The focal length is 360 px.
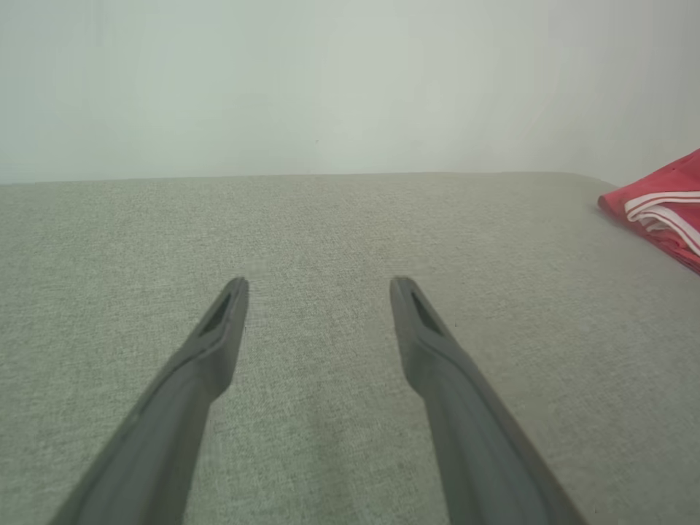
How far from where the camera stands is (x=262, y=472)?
125mm

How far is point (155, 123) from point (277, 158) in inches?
6.76

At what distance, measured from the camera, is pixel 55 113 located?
0.385m

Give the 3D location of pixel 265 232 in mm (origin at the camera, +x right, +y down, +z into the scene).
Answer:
(-60, -21, 250)

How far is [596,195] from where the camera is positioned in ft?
1.577

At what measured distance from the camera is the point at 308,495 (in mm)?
123

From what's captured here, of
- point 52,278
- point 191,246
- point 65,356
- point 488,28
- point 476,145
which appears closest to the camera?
point 65,356

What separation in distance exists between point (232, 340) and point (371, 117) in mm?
537

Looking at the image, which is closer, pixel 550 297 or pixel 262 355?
pixel 262 355

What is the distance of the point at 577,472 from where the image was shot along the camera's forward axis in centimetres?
15.7

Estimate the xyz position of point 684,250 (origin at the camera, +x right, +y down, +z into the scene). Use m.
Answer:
(0.318, -0.011, 0.353)

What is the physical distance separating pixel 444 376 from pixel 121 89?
0.497 m

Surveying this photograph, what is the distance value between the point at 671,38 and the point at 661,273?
696 millimetres

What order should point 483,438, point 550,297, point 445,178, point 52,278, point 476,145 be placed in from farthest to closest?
point 476,145 > point 445,178 > point 550,297 > point 52,278 > point 483,438

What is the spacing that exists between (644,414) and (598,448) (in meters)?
0.045

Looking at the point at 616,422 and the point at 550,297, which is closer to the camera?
the point at 616,422

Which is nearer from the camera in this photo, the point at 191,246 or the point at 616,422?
the point at 616,422

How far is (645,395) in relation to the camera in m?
0.201

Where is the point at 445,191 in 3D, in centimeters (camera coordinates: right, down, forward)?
(10.3, -7.6, 39.5)

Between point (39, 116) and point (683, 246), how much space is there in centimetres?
70.2

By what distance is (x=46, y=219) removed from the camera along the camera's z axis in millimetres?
224

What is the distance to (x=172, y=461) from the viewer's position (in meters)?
0.059

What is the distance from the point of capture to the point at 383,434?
0.148 metres
